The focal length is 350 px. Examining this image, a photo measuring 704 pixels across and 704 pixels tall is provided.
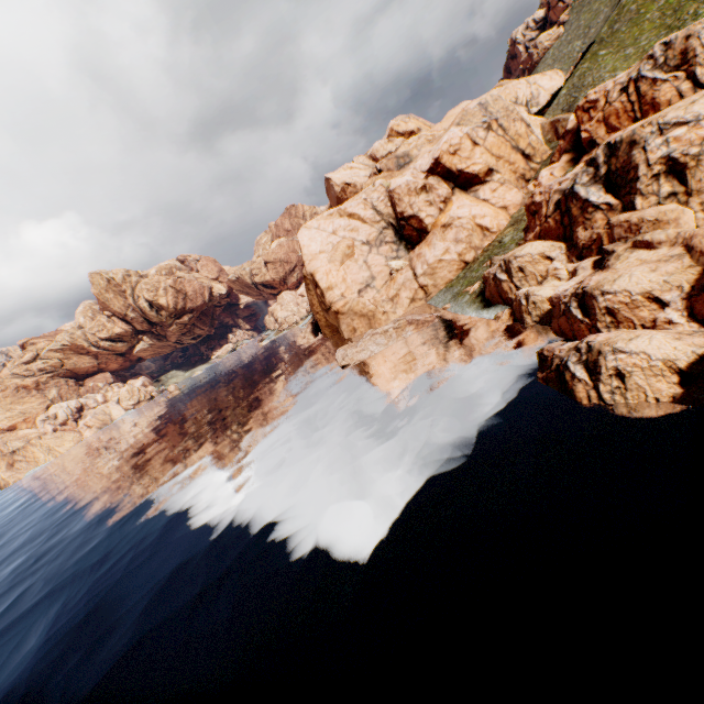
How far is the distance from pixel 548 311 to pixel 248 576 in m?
24.8

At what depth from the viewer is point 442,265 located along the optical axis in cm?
4981

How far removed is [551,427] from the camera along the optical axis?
622 inches

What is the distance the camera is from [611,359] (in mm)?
15430

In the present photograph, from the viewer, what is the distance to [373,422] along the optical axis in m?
24.7

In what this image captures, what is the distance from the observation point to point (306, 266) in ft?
195

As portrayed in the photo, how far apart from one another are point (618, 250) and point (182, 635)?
3114cm

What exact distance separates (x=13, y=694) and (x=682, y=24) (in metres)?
100

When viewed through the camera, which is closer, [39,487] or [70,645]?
[70,645]

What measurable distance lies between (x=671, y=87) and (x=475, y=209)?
74.0 ft

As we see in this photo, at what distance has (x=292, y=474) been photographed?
77.4 ft

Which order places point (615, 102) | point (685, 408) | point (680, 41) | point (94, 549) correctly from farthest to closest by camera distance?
point (615, 102) → point (680, 41) → point (94, 549) → point (685, 408)

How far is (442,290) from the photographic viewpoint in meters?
49.0

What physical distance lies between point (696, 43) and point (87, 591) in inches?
2800

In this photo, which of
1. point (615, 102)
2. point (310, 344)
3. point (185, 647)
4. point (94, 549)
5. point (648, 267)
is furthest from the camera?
point (310, 344)

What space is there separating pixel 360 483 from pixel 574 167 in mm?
52204

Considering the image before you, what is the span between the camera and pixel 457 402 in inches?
858

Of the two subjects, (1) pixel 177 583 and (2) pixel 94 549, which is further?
(2) pixel 94 549

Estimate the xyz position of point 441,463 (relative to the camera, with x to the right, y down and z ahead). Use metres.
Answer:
(4.37, 5.44, 17.16)

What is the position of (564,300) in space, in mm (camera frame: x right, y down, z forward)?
(13209, -3174, 21844)

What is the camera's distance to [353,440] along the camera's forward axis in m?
23.7

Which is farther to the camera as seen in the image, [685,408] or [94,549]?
[94,549]

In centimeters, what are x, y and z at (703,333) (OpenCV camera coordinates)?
(1517, -78, 1520)
